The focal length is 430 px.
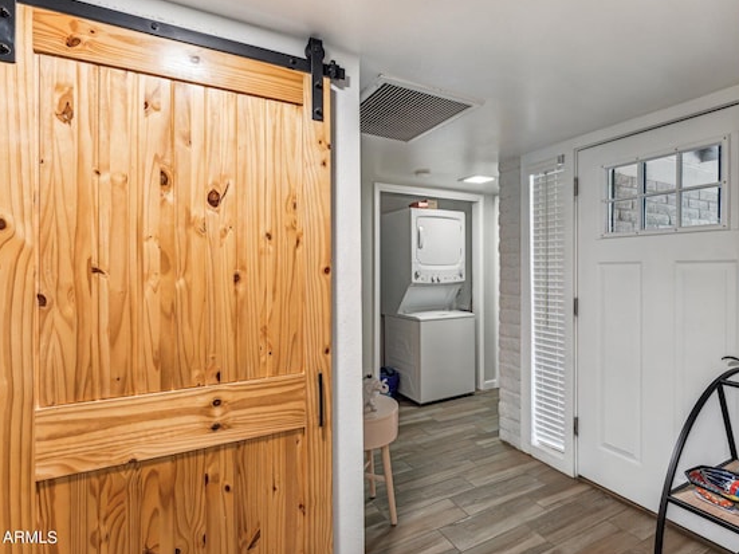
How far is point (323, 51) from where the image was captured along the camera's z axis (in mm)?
1566

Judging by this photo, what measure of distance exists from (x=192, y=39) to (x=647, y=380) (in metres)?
2.62

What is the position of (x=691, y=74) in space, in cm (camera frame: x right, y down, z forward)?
(139, -87, 178)

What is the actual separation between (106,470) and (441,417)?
304 centimetres

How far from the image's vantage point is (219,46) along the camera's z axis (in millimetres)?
1406

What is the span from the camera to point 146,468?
131 cm

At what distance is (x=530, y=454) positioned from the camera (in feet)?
9.99

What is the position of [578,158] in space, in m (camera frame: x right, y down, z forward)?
(1.33, -0.75, 2.65)

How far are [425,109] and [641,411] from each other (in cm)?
202

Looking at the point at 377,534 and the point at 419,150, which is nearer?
the point at 377,534

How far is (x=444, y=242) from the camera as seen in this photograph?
14.3ft

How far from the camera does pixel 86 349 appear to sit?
4.06 feet

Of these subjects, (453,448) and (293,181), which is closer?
(293,181)

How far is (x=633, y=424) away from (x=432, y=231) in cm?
246

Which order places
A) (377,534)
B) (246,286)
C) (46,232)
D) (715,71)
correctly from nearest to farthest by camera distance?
(46,232) < (246,286) < (715,71) < (377,534)

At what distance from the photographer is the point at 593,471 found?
2603mm

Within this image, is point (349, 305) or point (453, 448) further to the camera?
point (453, 448)

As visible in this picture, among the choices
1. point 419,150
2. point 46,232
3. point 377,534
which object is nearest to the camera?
point 46,232

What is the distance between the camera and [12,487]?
1.15 m

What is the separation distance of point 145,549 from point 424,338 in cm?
309

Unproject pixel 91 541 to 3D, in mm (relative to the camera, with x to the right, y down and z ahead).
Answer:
(-785, 749, 1251)

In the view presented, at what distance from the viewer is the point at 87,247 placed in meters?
1.24

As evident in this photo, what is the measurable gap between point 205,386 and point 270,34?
1.23 meters
